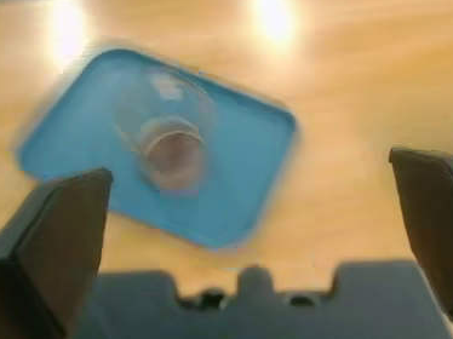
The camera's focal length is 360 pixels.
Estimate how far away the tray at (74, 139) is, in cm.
35.7
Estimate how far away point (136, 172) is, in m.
0.338
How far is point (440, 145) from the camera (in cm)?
37.2
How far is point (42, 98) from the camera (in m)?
0.364
